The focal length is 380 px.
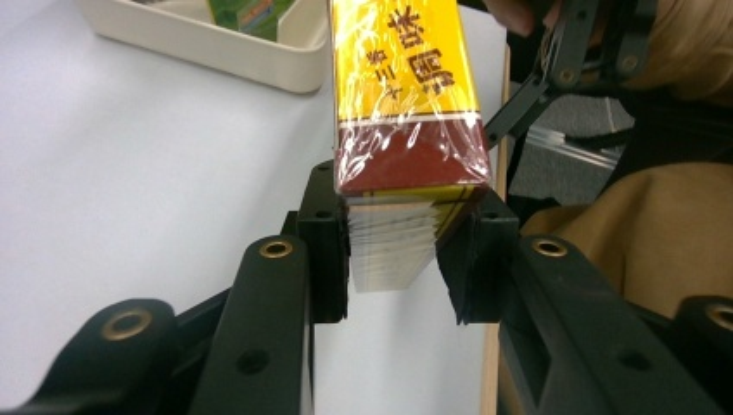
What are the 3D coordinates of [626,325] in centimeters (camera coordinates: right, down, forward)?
(3.8, 1.7, 5.4)

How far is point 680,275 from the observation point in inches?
9.32

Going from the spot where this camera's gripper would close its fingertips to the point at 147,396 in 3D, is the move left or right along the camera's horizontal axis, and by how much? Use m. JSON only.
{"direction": "left", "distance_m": 0.034}

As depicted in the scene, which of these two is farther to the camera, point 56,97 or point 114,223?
point 56,97

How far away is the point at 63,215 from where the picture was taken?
23.2cm

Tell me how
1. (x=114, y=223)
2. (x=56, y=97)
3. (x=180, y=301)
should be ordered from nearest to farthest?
(x=180, y=301) → (x=114, y=223) → (x=56, y=97)

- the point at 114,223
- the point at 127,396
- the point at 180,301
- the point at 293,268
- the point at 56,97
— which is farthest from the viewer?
the point at 56,97

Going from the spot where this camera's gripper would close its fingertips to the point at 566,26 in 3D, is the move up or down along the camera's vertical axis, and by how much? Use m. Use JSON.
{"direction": "up", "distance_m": 0.065}

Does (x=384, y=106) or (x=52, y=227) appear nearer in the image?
(x=384, y=106)

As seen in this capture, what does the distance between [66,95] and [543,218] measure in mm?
423

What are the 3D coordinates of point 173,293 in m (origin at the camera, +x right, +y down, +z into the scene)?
(-0.111, 0.049, 0.215)

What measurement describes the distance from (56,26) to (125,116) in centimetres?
13.4

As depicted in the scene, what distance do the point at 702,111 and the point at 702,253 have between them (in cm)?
17.1

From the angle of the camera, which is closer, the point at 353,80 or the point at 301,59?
the point at 353,80

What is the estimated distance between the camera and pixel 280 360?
0.049 meters

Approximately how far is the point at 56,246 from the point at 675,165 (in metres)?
0.468

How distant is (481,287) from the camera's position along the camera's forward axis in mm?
82

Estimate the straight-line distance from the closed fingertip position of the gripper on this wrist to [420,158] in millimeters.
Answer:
51

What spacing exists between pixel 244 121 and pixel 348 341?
0.613ft

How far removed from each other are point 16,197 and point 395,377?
25.7 centimetres

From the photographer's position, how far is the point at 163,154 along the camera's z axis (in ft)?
0.878

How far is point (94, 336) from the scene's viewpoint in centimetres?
5.6

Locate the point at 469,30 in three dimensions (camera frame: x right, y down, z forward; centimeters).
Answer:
(11.6, -20.1, 42.3)

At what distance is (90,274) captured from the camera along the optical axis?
0.214m

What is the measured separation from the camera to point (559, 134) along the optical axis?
49.03 inches

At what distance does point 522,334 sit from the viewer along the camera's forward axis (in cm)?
7.2

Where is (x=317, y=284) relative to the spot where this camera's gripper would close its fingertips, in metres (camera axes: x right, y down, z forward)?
(-0.016, 0.022, -0.025)
